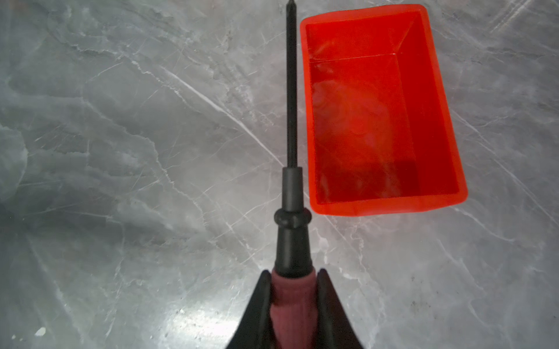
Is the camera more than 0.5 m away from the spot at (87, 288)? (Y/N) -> N
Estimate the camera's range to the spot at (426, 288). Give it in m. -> 0.206
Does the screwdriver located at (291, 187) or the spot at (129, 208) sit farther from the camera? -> spot at (129, 208)
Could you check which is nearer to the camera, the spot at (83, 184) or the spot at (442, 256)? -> spot at (442, 256)
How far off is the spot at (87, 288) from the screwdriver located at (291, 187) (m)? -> 0.318
